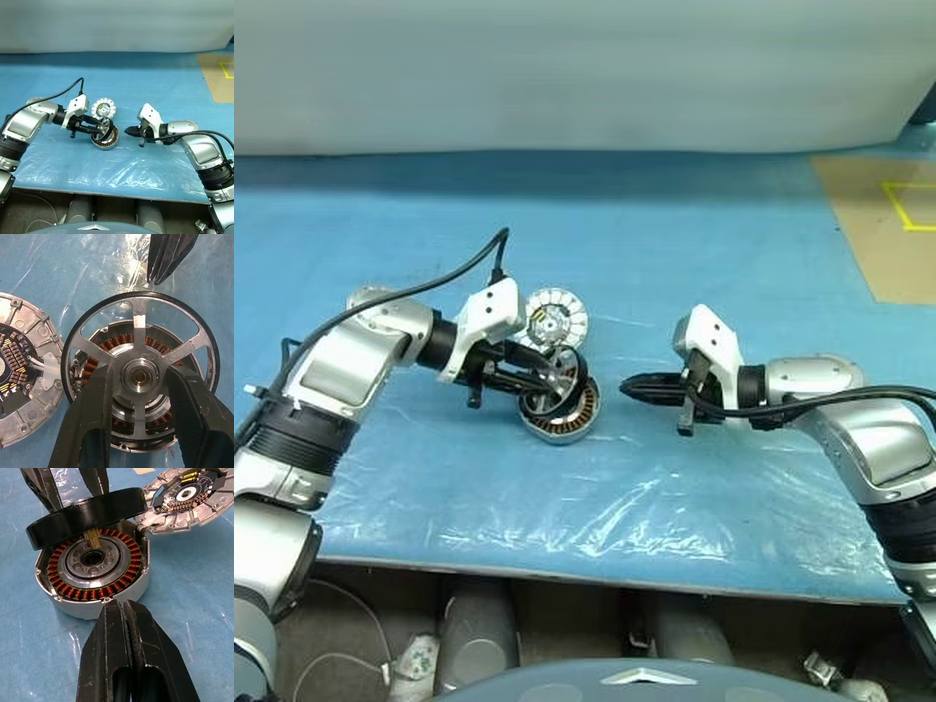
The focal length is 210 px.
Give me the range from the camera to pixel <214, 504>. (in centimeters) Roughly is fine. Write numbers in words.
Fifteen centimetres
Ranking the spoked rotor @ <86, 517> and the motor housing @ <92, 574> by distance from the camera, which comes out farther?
The motor housing
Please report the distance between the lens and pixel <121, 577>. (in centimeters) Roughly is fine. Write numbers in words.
Fifteen centimetres
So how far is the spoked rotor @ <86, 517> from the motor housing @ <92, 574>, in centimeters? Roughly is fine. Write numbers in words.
Five centimetres
